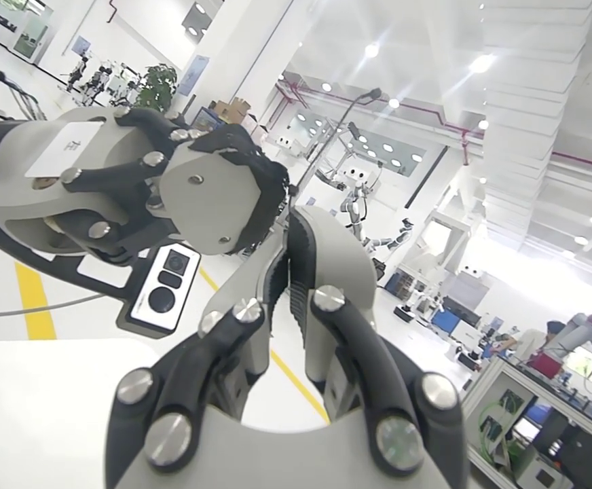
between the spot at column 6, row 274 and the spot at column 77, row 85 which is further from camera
the spot at column 77, row 85
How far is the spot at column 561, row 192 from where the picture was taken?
6.44 meters
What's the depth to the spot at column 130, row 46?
6.95 meters
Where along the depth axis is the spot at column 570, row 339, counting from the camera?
2.79 meters
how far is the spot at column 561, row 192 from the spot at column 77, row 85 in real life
10.63 meters
